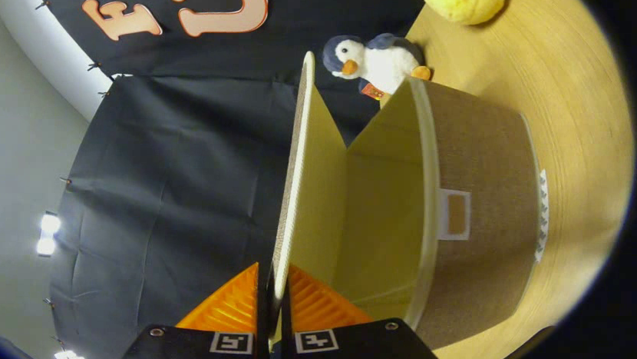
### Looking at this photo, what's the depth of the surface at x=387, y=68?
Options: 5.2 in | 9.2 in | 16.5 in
16.5 in

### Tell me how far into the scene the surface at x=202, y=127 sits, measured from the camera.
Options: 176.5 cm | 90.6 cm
90.6 cm

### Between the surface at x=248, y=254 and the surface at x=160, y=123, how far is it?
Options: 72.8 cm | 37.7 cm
72.8 cm

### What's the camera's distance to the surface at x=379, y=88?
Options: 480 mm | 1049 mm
480 mm

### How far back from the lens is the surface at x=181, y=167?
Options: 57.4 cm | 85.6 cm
85.6 cm

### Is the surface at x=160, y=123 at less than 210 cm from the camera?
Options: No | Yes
Yes

